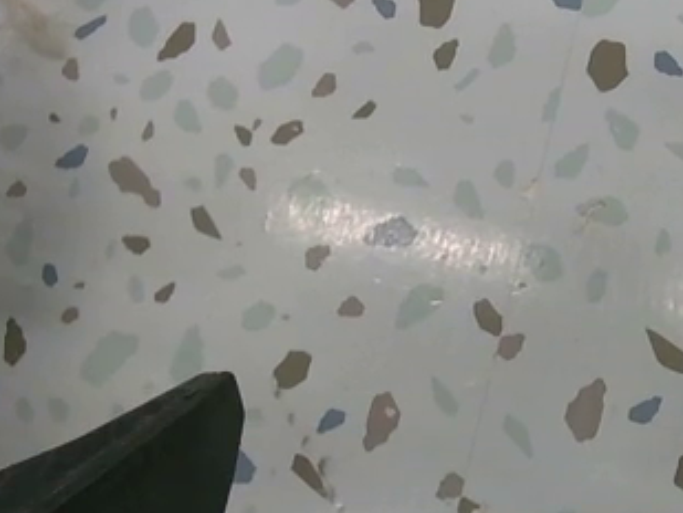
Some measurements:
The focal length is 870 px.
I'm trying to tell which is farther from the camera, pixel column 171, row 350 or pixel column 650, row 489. Probably pixel column 171, row 350.
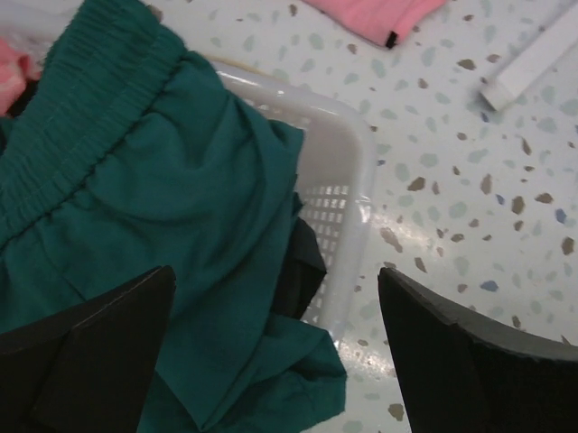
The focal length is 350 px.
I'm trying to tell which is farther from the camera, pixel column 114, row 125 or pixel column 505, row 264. Probably pixel column 505, row 264.
